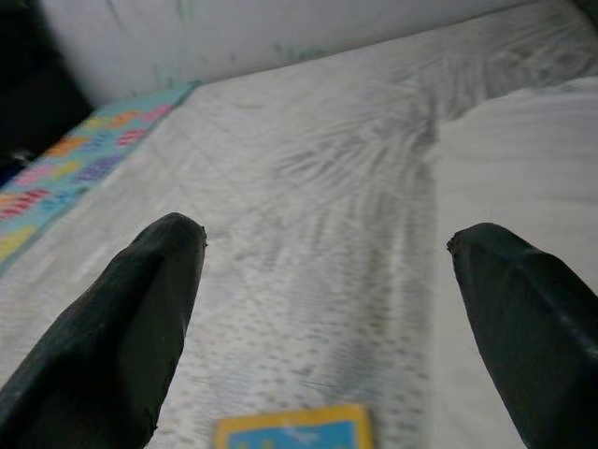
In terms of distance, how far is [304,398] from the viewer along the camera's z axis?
42.4cm

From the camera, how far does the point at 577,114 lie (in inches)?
15.65

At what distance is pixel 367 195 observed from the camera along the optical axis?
0.666 m

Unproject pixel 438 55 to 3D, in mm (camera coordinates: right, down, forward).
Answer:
(364, -436, 995)

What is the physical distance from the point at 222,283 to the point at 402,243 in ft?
0.928

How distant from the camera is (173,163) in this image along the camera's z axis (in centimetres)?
101.8

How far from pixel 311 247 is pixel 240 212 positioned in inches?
7.81

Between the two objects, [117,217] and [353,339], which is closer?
[353,339]

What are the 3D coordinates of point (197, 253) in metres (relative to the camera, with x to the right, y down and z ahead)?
(-0.026, 0.008, 0.097)

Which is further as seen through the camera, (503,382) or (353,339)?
(353,339)

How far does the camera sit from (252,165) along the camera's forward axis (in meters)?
0.871

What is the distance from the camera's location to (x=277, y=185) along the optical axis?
2.544ft

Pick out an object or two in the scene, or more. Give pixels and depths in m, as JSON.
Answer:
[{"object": "book", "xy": [294, 432], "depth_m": 0.393}]

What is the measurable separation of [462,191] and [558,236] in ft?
0.414

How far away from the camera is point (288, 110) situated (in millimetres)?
1047

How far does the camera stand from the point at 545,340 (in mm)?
68

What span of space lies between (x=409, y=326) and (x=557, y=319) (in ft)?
1.364

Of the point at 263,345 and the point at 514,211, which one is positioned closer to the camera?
the point at 514,211
